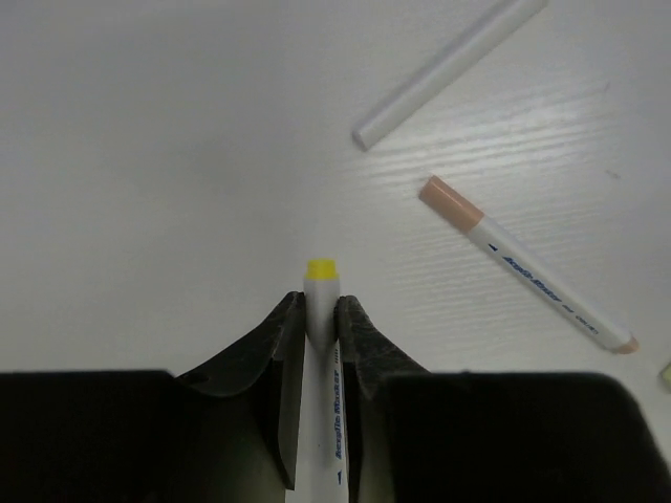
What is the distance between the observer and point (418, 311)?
19.8cm

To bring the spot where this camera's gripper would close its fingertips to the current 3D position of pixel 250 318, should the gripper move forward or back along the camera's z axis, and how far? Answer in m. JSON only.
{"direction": "forward", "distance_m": 0.054}

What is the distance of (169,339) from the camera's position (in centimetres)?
20.7

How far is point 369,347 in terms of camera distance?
0.093 m

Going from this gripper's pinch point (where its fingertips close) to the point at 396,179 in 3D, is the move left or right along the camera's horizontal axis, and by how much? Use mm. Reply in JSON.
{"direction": "right", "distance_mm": 34}

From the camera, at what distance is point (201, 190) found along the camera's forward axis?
0.206 metres

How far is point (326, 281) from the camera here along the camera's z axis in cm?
14.2

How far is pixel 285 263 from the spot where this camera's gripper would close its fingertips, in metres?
0.058

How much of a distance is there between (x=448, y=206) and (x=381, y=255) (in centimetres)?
3.9

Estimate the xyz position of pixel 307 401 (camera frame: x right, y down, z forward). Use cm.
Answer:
(-1.1, 5.1, 14.4)

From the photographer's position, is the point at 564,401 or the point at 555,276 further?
the point at 555,276

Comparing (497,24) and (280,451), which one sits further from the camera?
(497,24)

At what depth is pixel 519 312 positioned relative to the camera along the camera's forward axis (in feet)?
0.638

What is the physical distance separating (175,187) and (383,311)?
0.399ft

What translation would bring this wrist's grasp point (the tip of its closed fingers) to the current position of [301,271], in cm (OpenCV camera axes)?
(-1.2, -0.9, 5.2)

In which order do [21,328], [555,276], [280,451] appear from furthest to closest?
[21,328] → [555,276] → [280,451]

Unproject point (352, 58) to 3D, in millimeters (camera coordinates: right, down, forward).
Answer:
(7, -98, 201)

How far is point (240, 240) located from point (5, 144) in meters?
0.138

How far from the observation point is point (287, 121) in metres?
0.203

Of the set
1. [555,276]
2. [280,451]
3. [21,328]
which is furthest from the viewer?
[21,328]

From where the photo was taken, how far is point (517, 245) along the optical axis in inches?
7.49

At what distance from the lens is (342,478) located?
14.1 cm

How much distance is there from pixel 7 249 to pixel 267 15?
0.599ft

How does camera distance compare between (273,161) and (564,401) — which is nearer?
(564,401)

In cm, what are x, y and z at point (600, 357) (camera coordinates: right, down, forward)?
(12.3, 4.7, 19.1)

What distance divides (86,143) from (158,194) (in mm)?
48

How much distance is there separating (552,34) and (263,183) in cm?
15.7
